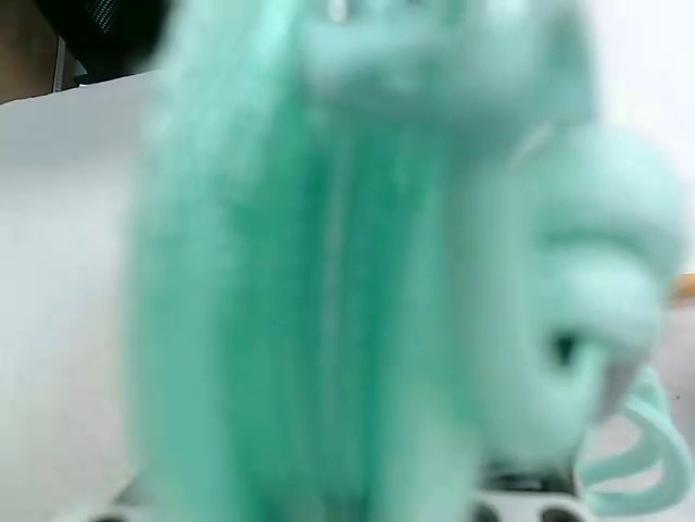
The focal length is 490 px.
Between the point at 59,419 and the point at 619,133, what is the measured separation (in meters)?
0.342

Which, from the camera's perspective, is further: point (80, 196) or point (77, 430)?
point (80, 196)

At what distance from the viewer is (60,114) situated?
0.378 m

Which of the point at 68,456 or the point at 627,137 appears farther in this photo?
the point at 627,137

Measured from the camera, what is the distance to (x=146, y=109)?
34.2cm

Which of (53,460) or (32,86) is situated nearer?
(53,460)

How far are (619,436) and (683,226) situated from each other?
143mm

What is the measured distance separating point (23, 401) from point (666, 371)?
0.308 m

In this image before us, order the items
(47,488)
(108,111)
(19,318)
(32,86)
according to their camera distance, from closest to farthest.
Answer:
(47,488) → (19,318) → (108,111) → (32,86)

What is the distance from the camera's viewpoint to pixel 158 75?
0.354 meters

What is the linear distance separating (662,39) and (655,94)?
2.67 inches

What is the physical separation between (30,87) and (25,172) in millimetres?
722

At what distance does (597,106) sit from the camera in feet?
1.020

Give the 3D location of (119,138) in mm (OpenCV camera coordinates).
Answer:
(-164, -88, 356)

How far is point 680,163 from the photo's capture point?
0.286m

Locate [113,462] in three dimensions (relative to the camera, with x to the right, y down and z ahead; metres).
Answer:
(-0.108, 0.093, 0.227)

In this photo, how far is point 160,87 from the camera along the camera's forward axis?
34.0 cm

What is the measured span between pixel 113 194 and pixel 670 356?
331mm

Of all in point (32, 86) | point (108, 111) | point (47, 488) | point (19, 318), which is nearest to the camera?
point (47, 488)

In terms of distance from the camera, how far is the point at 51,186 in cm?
33.5

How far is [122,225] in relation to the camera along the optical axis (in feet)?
1.014

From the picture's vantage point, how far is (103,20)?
0.471 metres

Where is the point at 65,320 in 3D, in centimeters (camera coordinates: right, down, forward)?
(-15.6, 3.3, 27.4)
